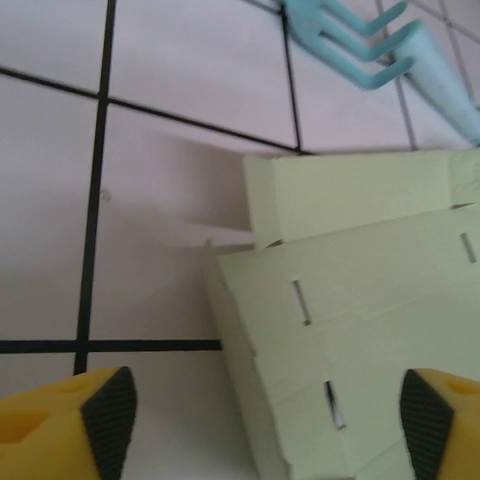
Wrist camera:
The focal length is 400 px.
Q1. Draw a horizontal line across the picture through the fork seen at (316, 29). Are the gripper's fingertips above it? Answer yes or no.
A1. No.

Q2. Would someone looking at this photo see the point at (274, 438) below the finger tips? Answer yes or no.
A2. Yes.

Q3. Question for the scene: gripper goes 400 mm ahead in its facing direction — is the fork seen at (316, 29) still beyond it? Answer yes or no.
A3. No

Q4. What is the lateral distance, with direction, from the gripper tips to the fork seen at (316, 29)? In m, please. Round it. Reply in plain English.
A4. The lateral offset of the fork seen at (316, 29) from the gripper fingertips is 0.03 m right.

